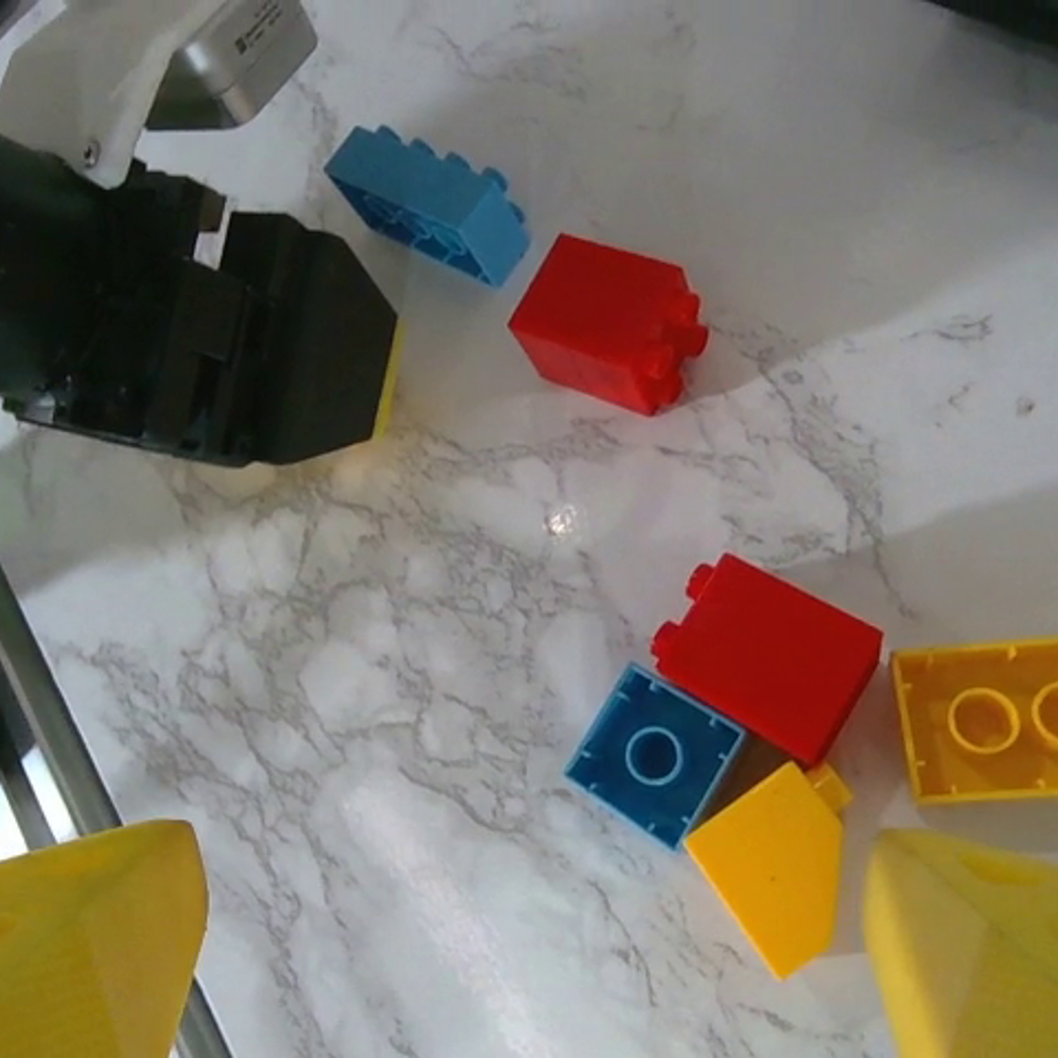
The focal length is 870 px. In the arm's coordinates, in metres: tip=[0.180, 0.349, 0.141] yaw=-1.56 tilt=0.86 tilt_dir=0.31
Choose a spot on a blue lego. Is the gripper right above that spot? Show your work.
Blue lego: at (655, 754)
Where the gripper would land: (691, 877)
Gap right in the picture ≈ -0.008 m
Gap up in the picture ≈ 0.027 m
Picture right, in the arm's axes = (cos(yaw), sin(yaw)) = (cos(-1.56), sin(-1.56)) = (0.011, -1.000)
Picture up, in the arm's axes = (-sin(yaw), cos(yaw)) = (1.000, 0.011)
Move = gap right · picture right + gap up · picture up = -0.008 · (0.011, -1.000) + 0.027 · (1.000, 0.011) = (0.027, 0.008) m
Target = tip + move = (0.180, 0.349) + (0.027, 0.008) = (0.207, 0.357) m
Distance to move = √(0.027² + 0.008²) = 0.028 m
Lined up (within 0.02 m)? 0.028 ≥ 0.02, so no
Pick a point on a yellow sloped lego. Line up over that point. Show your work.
Yellow sloped lego: at (774, 867)
Where the gripper would land: (691, 877)
Gap right in the picture ≈ 0.017 m
Gap up in the picture ≈ 0.002 m
Picture right, in the arm's axes = (cos(yaw), sin(yaw)) = (cos(-1.56), sin(-1.56)) = (0.011, -1.000)
Picture up, in the arm's axes = (-sin(yaw), cos(yaw)) = (1.000, 0.011)
Move = gap right · picture right + gap up · picture up = 0.017 · (0.011, -1.000) + 0.002 · (1.000, 0.011) = (0.002, -0.017) m
Target = tip + move = (0.180, 0.349) + (0.002, -0.017) = (0.182, 0.332) m
Distance to move = √(0.002² + (-0.017)²) = 0.017 m
Lined up before the move (within 0.02 m)? 0.017 < 0.02, so yes
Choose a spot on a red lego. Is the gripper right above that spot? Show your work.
Red lego: at (607, 327)
Where the gripper would land: (691, 877)
Gap right in the picture ≈ -0.012 m
Gap up in the picture ≈ 0.134 m
Picture right, in the arm's axes = (cos(yaw), sin(yaw)) = (cos(-1.56), sin(-1.56)) = (0.011, -1.000)
Picture up, in the arm's axes = (-sin(yaw), cos(yaw)) = (1.000, 0.011)
Move = gap right · picture right + gap up · picture up = -0.012 · (0.011, -1.000) + 0.134 · (1.000, 0.011) = (0.134, 0.013) m
Target = tip + move = (0.180, 0.349) + (0.134, 0.013) = (0.314, 0.362) m
Distance to move = √(0.134² + 0.013²) = 0.135 m
Lined up (within 0.02 m)? 0.135 ≥ 0.02, so no
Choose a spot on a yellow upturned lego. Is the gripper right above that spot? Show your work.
Yellow upturned lego: at (1037, 710)
Where the gripper would land: (691, 877)
Gap right in the picture ≈ 0.071 m
Gap up in the picture ≈ 0.031 m
Picture right, in the arm's axes = (cos(yaw), sin(yaw)) = (cos(-1.56), sin(-1.56)) = (0.011, -1.000)
Picture up, in the arm's axes = (-sin(yaw), cos(yaw)) = (1.000, 0.011)
Move = gap right · picture right + gap up · picture up = 0.071 · (0.011, -1.000) + 0.031 · (1.000, 0.011) = (0.032, -0.071) m
Target = tip + move = (0.180, 0.349) + (0.032, -0.071) = (0.212, 0.278) m
Distance to move = √(0.032² + (-0.071)²) = 0.078 m
Lined up (within 0.02 m)? 0.078 ≥ 0.02, so no
